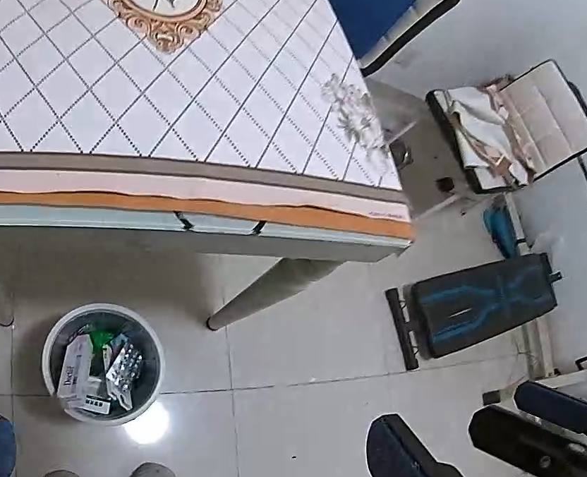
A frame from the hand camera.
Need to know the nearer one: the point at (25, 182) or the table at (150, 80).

Pretty sure it's the point at (25, 182).

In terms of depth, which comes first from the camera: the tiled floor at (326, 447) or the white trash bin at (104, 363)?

The white trash bin, by the look of it.

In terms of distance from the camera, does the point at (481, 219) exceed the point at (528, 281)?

yep

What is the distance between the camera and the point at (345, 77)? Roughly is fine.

Its depth is about 71 cm.

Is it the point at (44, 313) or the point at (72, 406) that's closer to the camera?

That would be the point at (72, 406).

